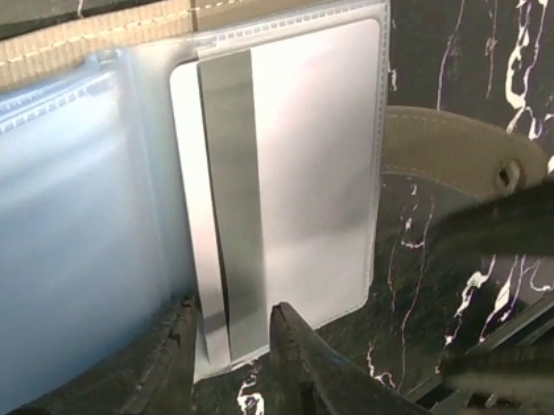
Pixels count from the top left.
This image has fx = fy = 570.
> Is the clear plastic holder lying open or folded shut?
Lying open
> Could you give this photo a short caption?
Striped card in a clear plastic sleeve
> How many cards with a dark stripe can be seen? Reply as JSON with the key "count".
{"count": 1}
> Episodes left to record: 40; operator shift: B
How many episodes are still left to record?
40 episodes
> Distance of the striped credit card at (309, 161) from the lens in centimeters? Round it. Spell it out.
Fifteen centimetres.
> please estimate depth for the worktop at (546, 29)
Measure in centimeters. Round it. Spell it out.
Twenty-two centimetres.
